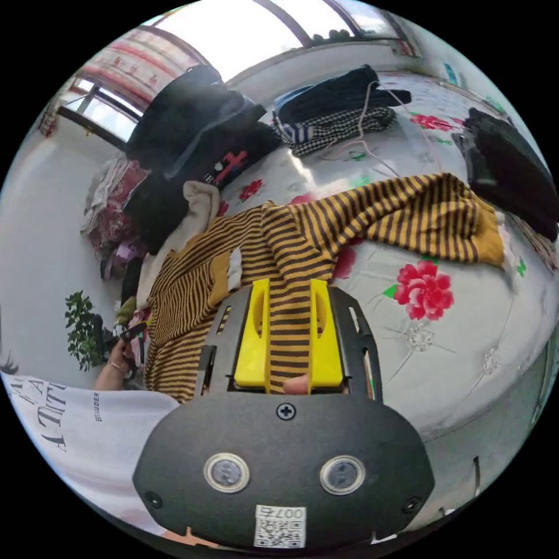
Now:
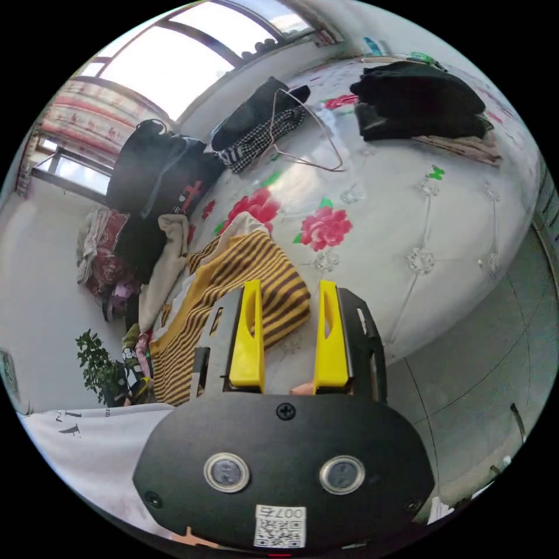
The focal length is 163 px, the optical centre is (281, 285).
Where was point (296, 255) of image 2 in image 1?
[382, 311]
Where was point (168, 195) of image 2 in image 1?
[202, 159]
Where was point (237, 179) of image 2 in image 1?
[298, 164]
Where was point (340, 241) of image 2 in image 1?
[439, 316]
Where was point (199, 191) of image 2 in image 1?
[241, 163]
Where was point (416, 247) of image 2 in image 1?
[493, 348]
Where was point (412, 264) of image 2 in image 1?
[485, 363]
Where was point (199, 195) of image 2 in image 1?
[240, 169]
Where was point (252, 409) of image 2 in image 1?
on the gripper
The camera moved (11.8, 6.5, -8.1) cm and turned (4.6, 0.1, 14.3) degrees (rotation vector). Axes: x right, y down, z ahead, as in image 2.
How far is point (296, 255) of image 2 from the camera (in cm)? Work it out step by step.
In image 1: (382, 311)
Lens distortion: too large to triangulate
Depth by eye: about 26.5 cm
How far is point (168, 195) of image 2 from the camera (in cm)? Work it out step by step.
In image 1: (202, 159)
Lens distortion: too large to triangulate
Depth by eye: about 53.6 cm
